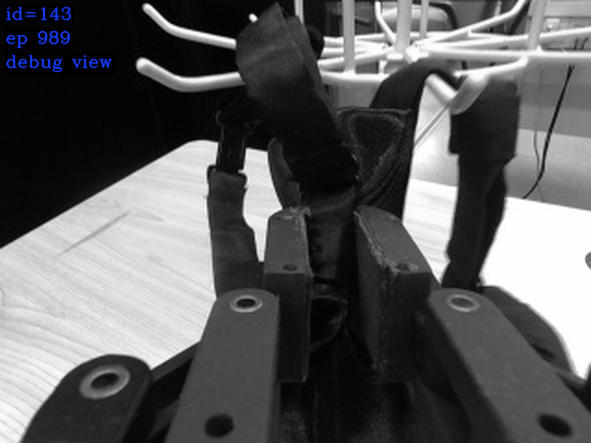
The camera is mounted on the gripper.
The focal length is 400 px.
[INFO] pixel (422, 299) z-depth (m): 0.076
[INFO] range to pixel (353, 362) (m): 0.088
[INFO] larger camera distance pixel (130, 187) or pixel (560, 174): pixel (560, 174)
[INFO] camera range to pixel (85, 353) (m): 0.302
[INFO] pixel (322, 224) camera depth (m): 0.104
